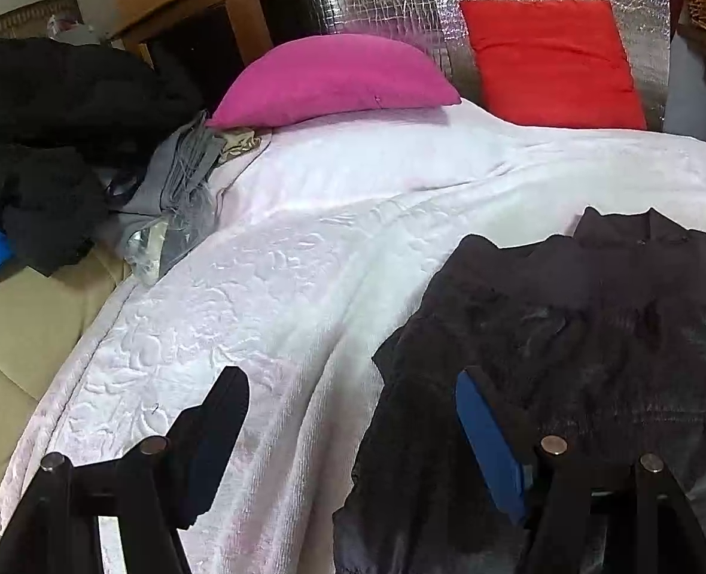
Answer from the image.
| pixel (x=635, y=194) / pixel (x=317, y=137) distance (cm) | 49.3 |
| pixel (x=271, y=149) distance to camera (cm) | 57.8 |
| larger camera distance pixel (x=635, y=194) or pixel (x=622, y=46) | pixel (x=622, y=46) |
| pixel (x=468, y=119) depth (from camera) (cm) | 54.1 |
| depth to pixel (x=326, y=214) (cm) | 53.0 |
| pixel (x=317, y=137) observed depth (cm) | 56.1 |
